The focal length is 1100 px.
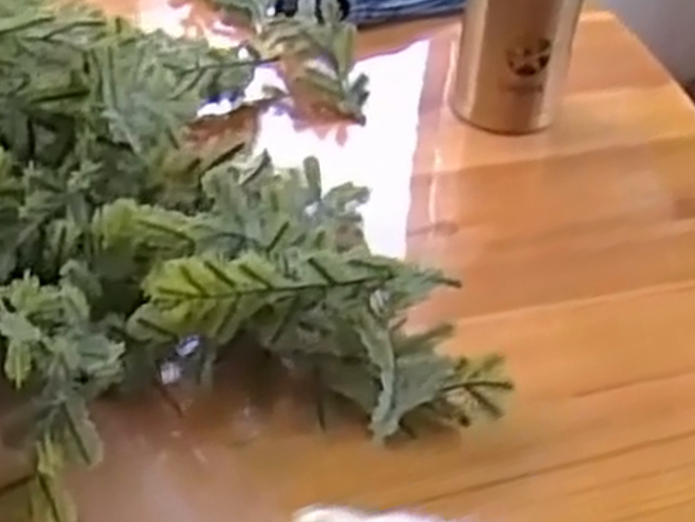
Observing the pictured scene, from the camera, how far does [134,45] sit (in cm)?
51.1

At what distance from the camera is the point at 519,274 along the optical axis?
0.715 metres

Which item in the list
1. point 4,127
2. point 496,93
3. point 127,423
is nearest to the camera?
point 127,423

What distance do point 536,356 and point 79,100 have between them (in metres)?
0.257

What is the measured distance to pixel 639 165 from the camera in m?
0.658

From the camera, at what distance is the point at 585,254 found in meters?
0.670

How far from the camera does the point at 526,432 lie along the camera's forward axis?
473 mm

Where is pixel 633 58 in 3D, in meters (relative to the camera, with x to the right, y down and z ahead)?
(0.198, -0.140, 0.765)

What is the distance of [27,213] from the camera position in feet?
1.536

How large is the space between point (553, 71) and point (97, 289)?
35.1 centimetres

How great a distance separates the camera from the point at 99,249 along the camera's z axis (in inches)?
18.68

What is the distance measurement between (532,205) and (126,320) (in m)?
0.340

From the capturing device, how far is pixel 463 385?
19.12 inches

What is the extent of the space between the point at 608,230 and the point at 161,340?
307mm

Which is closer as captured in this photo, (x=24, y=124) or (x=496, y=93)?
(x=24, y=124)

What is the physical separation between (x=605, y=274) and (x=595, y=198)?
0.156ft

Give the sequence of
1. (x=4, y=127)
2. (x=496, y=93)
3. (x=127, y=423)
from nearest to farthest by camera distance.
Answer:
(x=127, y=423) < (x=4, y=127) < (x=496, y=93)

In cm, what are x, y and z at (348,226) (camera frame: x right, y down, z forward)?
(0.1, -1.9, 60.4)

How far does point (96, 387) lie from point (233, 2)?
16.44 inches

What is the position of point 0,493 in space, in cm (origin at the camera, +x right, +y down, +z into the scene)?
(-13.1, 8.8, 41.6)

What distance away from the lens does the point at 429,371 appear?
470 mm

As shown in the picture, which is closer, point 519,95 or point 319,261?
point 319,261
